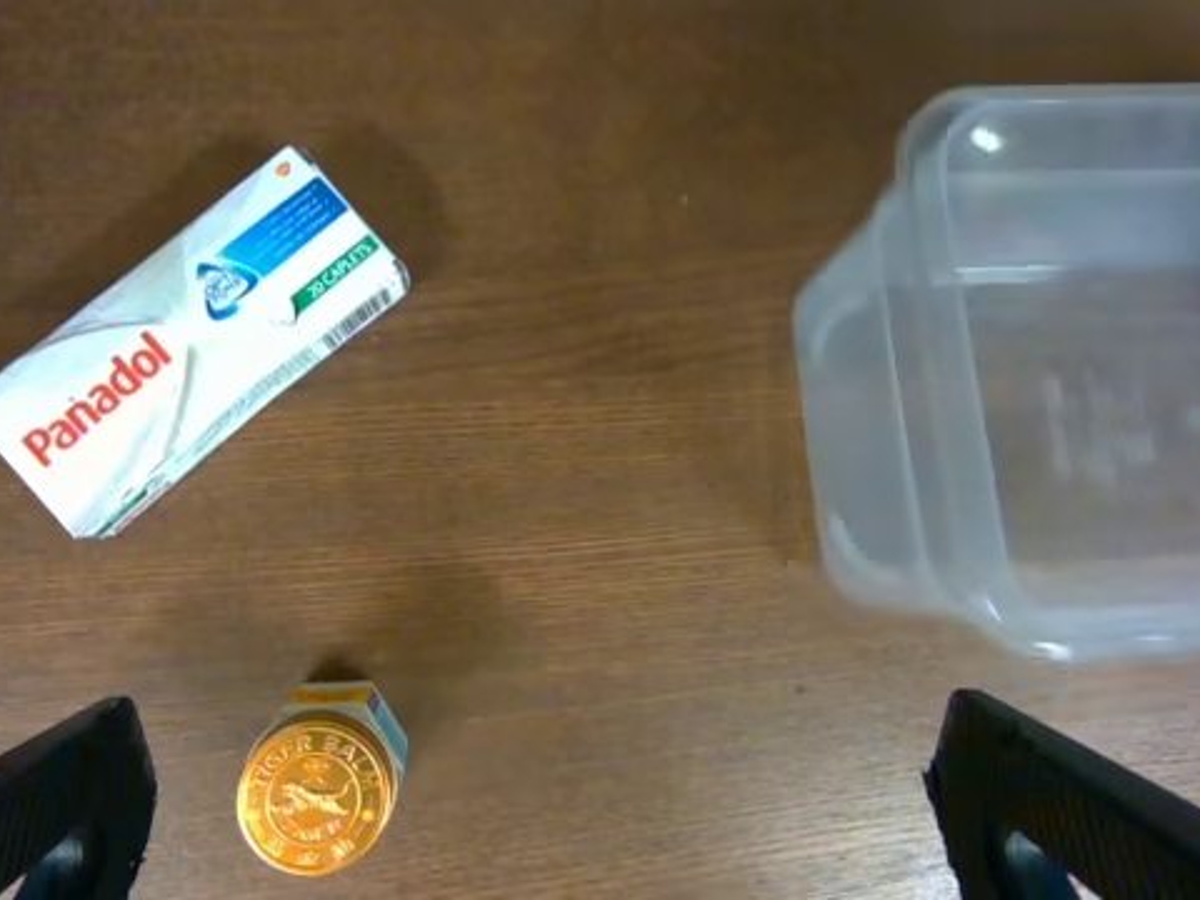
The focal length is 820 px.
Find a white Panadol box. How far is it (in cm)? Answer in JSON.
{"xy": [123, 398], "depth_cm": 22.7}
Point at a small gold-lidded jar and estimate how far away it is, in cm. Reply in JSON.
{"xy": [323, 773], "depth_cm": 20.4}
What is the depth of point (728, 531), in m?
0.28
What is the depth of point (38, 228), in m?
0.26
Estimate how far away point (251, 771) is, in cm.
20.5
